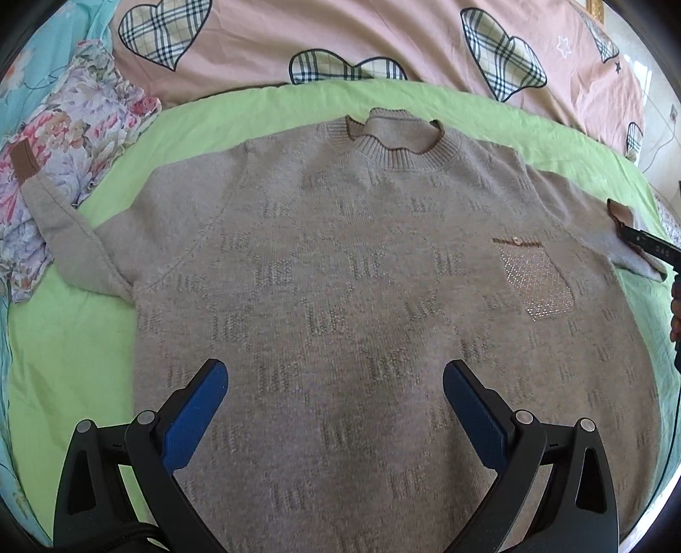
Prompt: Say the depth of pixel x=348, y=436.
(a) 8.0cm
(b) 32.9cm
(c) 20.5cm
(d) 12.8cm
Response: (d)

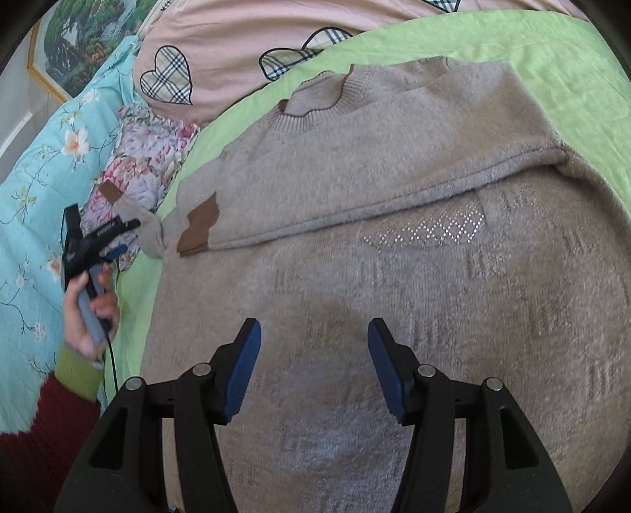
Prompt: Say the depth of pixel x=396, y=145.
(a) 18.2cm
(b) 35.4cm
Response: (a)

